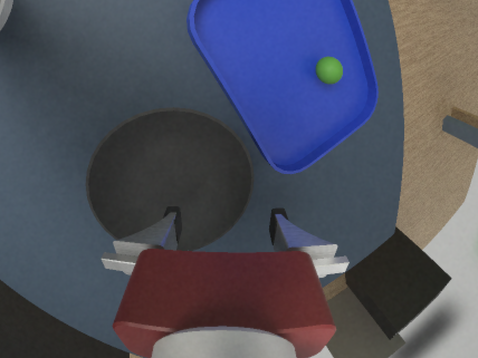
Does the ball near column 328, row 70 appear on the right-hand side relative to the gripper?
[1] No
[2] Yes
2

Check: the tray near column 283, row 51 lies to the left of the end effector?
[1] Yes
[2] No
2

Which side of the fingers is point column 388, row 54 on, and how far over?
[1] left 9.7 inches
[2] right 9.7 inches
2

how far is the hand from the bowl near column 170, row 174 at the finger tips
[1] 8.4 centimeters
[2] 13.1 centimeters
2

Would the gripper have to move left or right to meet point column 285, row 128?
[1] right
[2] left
1

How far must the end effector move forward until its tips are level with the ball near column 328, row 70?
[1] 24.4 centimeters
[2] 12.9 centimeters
2

